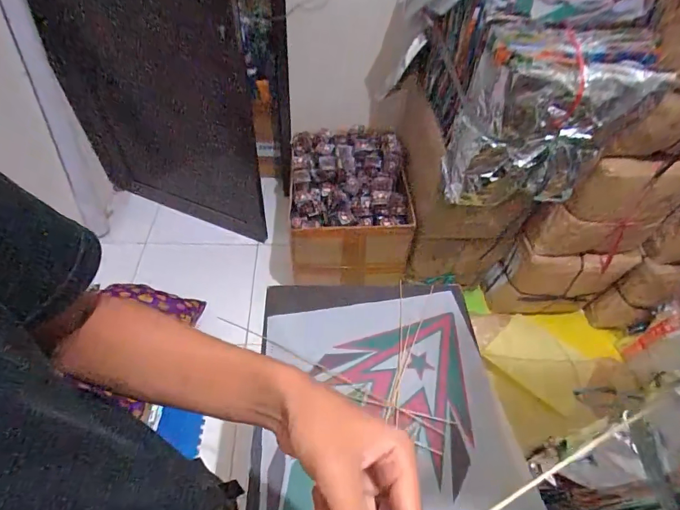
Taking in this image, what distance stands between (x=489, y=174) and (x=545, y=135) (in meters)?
0.16

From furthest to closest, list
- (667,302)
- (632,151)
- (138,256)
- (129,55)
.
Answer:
1. (138,256)
2. (667,302)
3. (129,55)
4. (632,151)

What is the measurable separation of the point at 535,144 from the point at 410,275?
73.2cm

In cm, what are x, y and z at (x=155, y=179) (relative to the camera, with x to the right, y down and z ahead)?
(-88.6, -36.1, 185.6)

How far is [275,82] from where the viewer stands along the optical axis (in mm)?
1522

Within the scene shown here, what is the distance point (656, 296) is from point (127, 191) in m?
2.31

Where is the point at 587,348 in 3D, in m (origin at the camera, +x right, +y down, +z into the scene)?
(1.048, 0.396, 1.639)

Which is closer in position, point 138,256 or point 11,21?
point 11,21

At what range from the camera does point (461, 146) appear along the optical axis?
39.64 inches

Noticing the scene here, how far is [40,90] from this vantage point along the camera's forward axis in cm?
141.2

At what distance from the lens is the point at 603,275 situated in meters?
1.41

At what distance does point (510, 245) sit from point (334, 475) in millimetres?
1342

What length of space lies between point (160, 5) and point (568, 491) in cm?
137.5

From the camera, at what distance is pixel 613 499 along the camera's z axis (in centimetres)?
52.3

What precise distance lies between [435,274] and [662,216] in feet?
2.55

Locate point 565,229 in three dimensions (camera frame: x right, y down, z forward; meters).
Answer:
(0.748, -0.085, 1.285)

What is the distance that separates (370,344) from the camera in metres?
0.70

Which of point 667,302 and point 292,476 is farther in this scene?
point 667,302

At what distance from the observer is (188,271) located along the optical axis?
1.88 meters

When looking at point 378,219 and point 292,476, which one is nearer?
point 292,476

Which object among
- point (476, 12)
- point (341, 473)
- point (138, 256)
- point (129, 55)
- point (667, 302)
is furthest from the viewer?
point (138, 256)

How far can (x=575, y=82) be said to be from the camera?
31.73 inches

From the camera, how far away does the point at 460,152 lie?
3.354 ft
